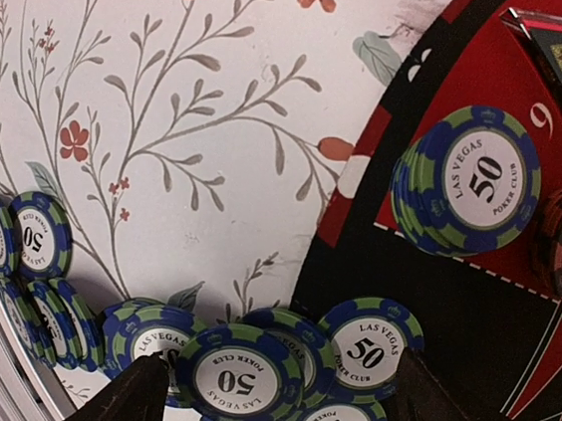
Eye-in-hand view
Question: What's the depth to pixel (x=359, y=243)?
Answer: The camera is 104 mm from pixel (x=359, y=243).

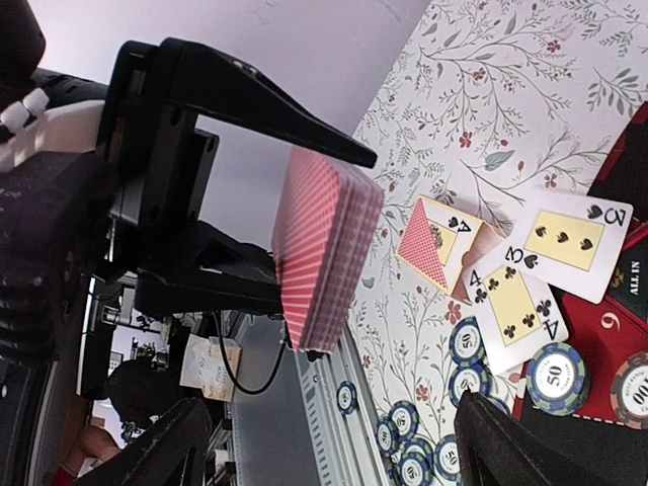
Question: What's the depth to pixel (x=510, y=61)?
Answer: The camera is 264 mm from pixel (x=510, y=61).

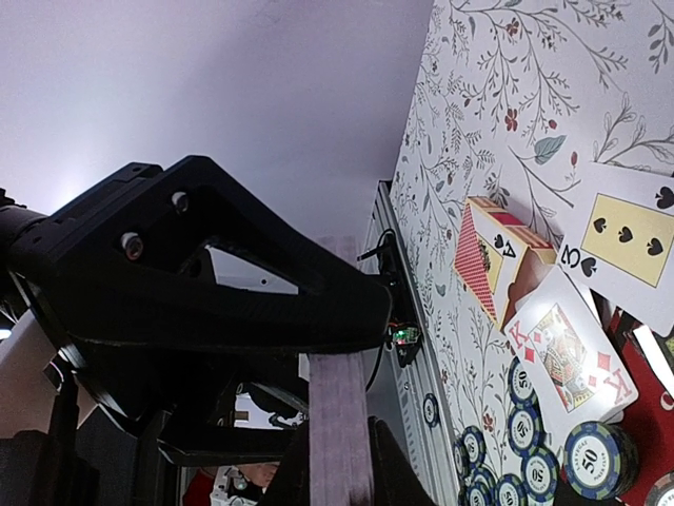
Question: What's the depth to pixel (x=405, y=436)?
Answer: The camera is 435 mm from pixel (x=405, y=436).

